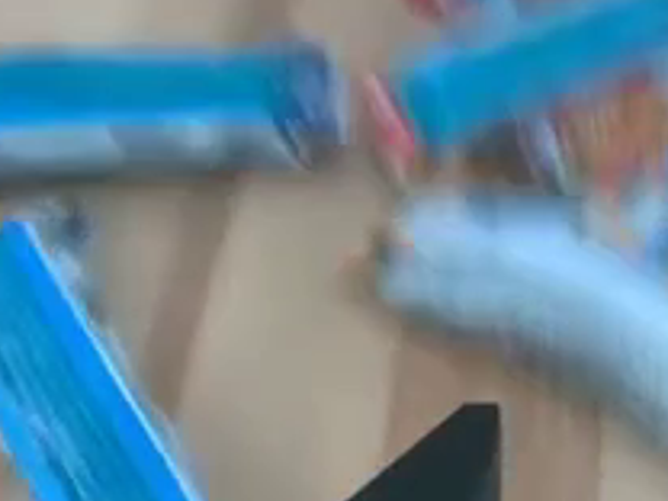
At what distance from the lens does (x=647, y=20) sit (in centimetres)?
25.9

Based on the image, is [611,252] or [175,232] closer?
[611,252]

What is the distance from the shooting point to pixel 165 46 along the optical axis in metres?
0.29

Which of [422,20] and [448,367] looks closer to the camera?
[448,367]

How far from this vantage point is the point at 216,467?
22.0 cm

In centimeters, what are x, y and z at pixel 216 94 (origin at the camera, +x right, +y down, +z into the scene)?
(-2.6, -3.7, 25.8)

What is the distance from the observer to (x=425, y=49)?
28.4 centimetres

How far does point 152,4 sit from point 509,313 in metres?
0.14

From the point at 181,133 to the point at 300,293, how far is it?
0.05 metres

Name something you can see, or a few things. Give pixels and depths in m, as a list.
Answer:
- blue bar (69,438): 0.205 m

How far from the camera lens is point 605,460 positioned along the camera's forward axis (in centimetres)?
21.2

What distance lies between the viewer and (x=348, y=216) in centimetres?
25.4

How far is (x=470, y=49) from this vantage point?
10.19 inches

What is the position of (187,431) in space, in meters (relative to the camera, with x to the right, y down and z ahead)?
(-0.029, 0.038, 0.225)

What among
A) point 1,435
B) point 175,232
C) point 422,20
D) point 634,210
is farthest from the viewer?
point 422,20

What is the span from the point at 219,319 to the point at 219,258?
0.02m

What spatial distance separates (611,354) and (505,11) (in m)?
0.10

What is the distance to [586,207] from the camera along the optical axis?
23.4 cm
